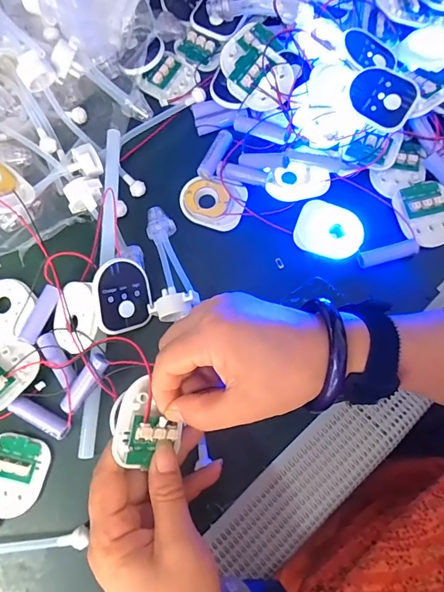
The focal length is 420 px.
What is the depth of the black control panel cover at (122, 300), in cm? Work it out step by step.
Edge pixels: (121, 257), (121, 333)
Real span ≈ 6.1 cm
Apparent span = 333 - 257 = 76 px
Distance = focal length * real span / apparent span = 420 * 6.1 / 76 = 33.7 cm
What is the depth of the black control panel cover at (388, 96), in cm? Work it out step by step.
Edge pixels: (351, 81), (410, 112)
Real span ≈ 5.6 cm
Apparent span = sqrt((410 - 351)^2 + (112 - 81)^2) = 67 px
Distance = focal length * real span / apparent span = 420 * 5.6 / 67 = 35.1 cm
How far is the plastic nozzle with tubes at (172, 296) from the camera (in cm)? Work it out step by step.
Edge pixels: (160, 207), (168, 322)
Real span ≈ 9.6 cm
Apparent span = sqrt((168 - 160)^2 + (322 - 207)^2) = 115 px
Distance = focal length * real span / apparent span = 420 * 9.6 / 115 = 35.1 cm
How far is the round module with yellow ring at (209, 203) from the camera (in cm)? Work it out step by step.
Edge pixels: (179, 194), (242, 212)
Real span ≈ 5.9 cm
Apparent span = sqrt((242 - 179)^2 + (212 - 194)^2) = 66 px
Distance = focal length * real span / apparent span = 420 * 5.9 / 66 = 37.5 cm
